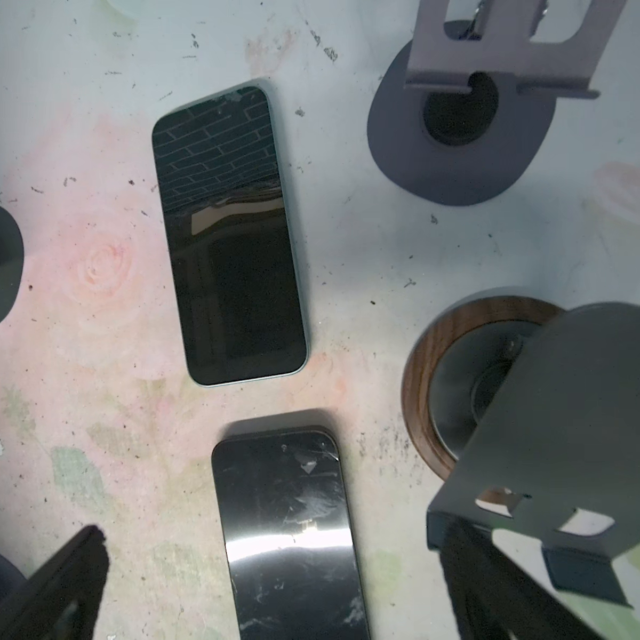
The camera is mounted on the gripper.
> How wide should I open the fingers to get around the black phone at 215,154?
7 cm wide.
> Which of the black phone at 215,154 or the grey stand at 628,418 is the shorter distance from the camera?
It's the grey stand.
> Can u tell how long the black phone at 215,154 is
I make the black phone at 215,154 about 15 cm.
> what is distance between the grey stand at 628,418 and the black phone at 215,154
Somewhere around 20 cm.
